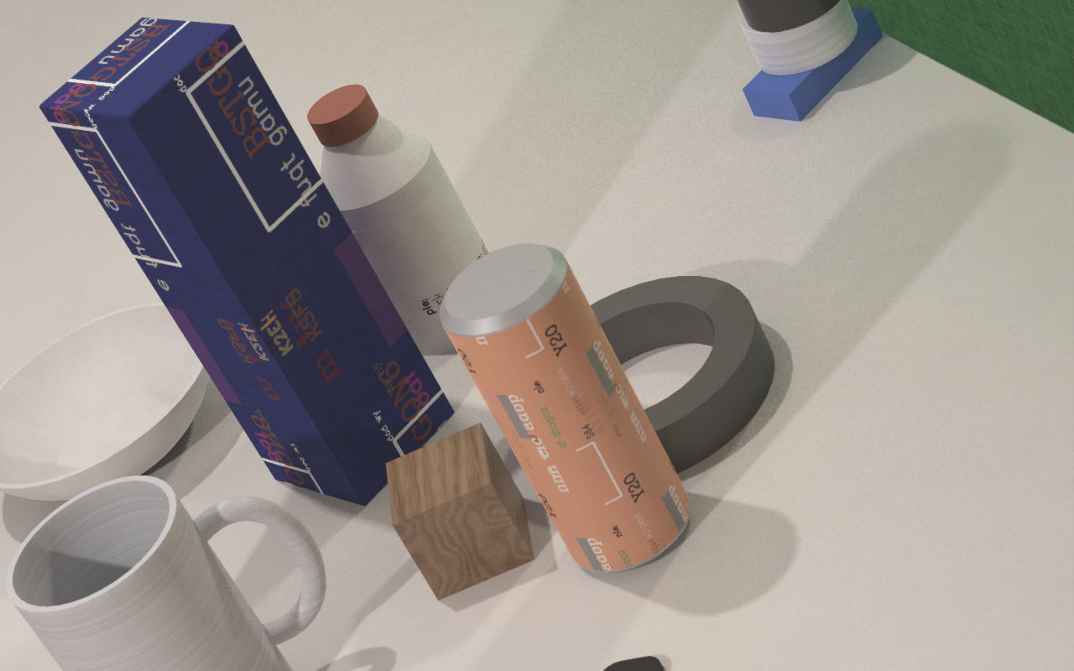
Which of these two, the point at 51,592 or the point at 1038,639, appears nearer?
the point at 1038,639

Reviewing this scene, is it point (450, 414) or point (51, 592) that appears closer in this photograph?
point (51, 592)

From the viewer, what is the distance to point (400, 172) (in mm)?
1133

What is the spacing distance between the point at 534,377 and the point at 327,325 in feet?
0.555

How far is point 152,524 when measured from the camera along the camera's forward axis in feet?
3.321

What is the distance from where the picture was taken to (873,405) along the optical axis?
3.319 ft

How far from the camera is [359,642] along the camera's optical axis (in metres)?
1.032

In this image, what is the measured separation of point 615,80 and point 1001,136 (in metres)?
0.261

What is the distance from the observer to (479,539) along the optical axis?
101.7 centimetres

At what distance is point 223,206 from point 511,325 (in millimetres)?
170

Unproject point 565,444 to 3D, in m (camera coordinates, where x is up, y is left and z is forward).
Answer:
(-0.042, -0.011, 0.953)

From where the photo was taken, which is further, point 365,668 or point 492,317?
point 365,668

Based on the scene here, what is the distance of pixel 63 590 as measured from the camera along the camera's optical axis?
3.309ft

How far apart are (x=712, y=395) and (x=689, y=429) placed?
17mm

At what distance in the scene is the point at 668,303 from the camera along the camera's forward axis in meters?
1.089

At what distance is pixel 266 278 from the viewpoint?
3.448 ft

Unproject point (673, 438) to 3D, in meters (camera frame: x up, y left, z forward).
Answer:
(-0.042, -0.056, 1.021)
